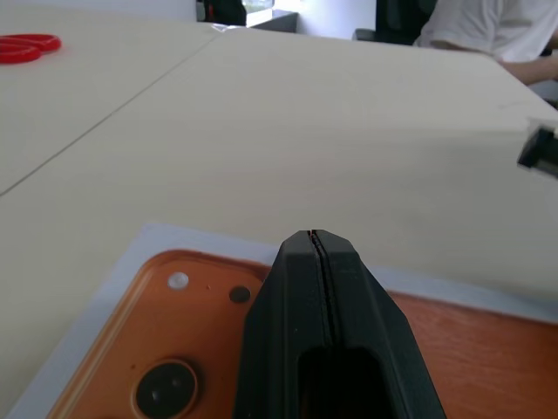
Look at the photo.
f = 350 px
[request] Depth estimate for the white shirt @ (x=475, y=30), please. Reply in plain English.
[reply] Looking through the camera, the white shirt @ (x=475, y=30) is about 88.8 centimeters away.
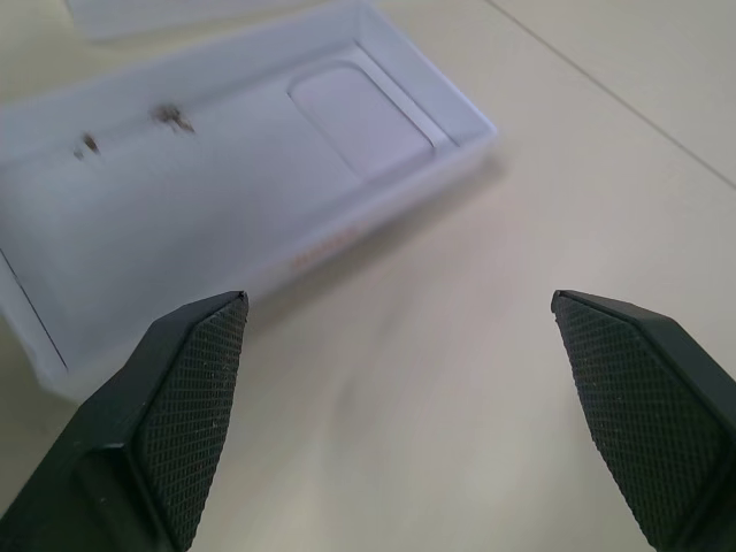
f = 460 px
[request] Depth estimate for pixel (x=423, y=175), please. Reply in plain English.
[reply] Looking through the camera, pixel (x=423, y=175) is about 19.2 centimeters away.
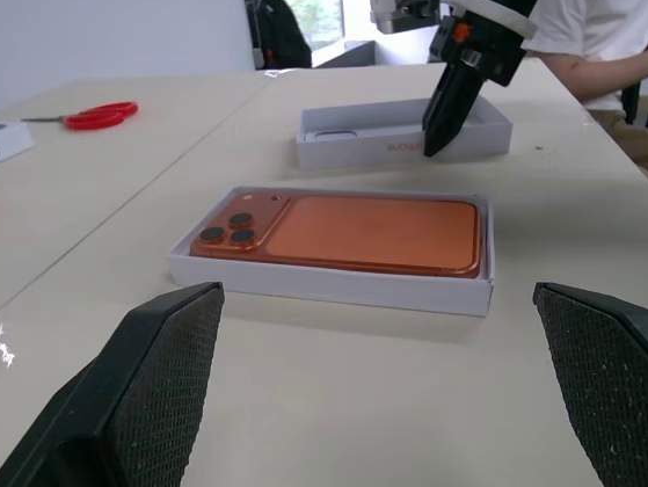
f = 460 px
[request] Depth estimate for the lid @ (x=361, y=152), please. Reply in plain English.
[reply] Looking through the camera, the lid @ (x=361, y=152) is about 38.5 centimeters away.
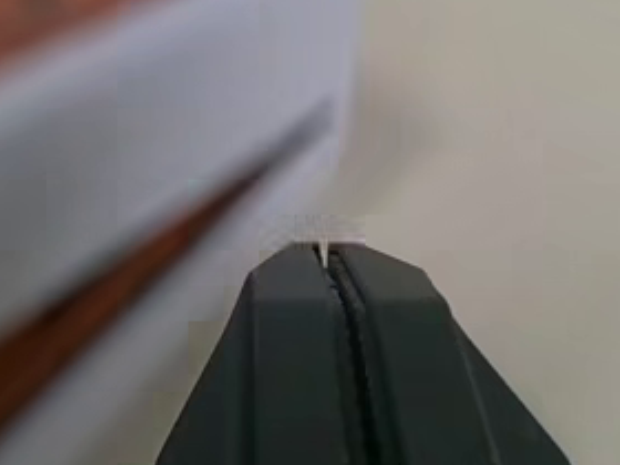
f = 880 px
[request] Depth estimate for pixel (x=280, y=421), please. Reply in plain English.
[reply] Looking through the camera, pixel (x=280, y=421) is about 6.5 centimeters away.
